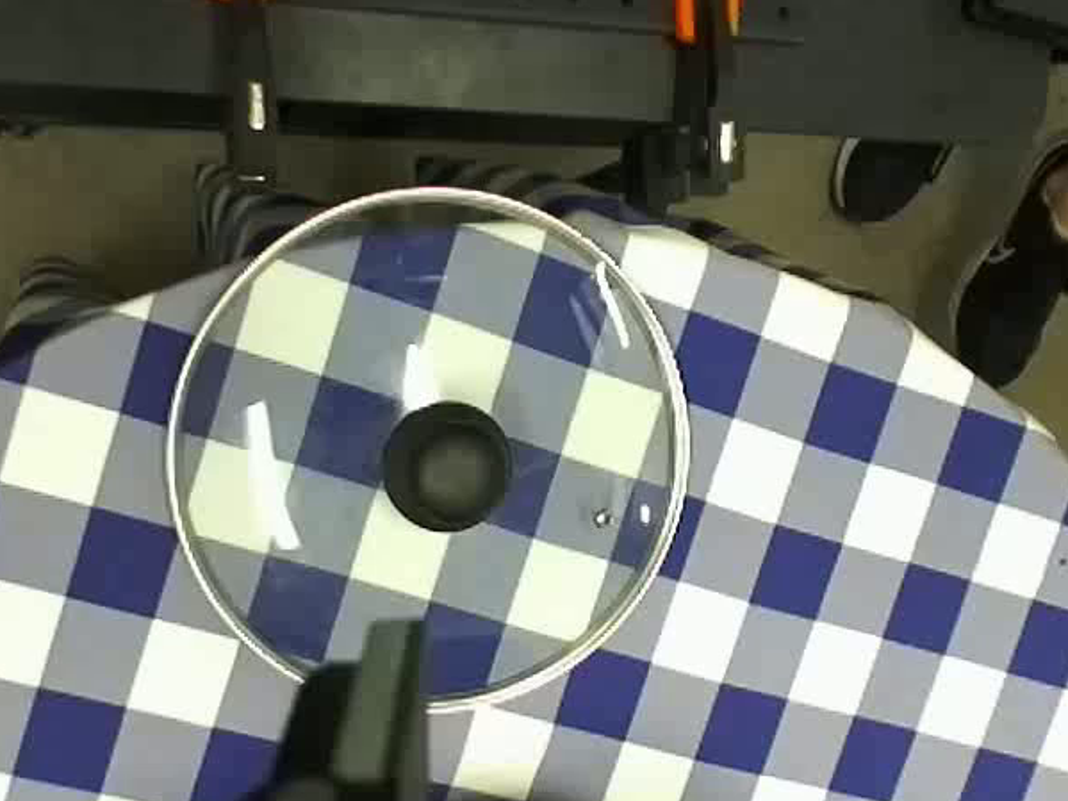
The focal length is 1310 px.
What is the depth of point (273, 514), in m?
0.611
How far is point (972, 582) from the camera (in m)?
0.701
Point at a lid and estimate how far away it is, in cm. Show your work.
Location: (427, 420)
Edges: (179, 386), (679, 502)
Size in the image = √((679 - 179)² + (502 - 386)²) = 513 px
True size ≈ 24.4 cm
Depth = focal length × true size / size in the image = 1310 × 24.4 / 513 = 62.3 cm
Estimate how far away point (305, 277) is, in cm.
60.0
